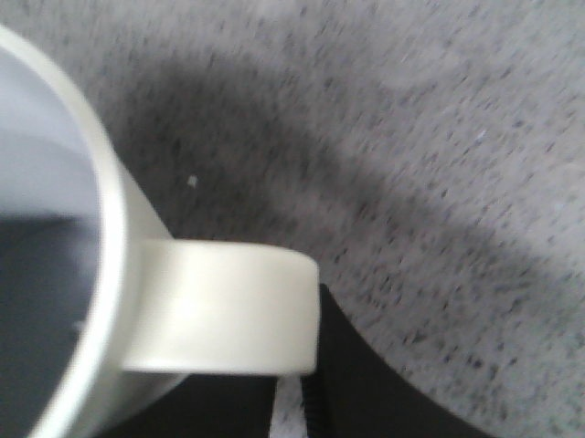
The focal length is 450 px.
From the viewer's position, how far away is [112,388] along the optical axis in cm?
7.8

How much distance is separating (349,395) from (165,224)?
120 millimetres

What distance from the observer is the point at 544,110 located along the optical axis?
17.5 cm

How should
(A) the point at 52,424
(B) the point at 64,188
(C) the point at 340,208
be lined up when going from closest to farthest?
(A) the point at 52,424, (B) the point at 64,188, (C) the point at 340,208

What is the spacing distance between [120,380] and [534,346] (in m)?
0.131

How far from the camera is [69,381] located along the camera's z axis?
70 millimetres

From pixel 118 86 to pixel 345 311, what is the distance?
13.0 centimetres

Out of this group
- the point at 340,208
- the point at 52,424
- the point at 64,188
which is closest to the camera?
the point at 52,424

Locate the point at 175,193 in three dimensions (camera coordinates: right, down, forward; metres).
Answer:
(-0.045, -0.006, 0.175)

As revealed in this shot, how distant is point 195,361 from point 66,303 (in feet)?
0.345

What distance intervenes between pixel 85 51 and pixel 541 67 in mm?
188

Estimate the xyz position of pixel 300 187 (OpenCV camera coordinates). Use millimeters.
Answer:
(4, -8, 172)

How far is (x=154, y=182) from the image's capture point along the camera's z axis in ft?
0.580

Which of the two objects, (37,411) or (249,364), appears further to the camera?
(37,411)

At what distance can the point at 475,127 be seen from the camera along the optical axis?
0.175 m

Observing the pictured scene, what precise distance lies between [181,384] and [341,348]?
29mm

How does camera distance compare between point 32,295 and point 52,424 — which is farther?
point 32,295

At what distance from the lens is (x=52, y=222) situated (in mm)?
163

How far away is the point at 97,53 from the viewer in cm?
19.4

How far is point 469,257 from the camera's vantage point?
0.523 ft

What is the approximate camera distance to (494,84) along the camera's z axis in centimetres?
17.9

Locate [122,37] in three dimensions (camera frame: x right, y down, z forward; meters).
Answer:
(-0.072, -0.074, 0.196)

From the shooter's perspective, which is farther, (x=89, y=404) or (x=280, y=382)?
(x=280, y=382)
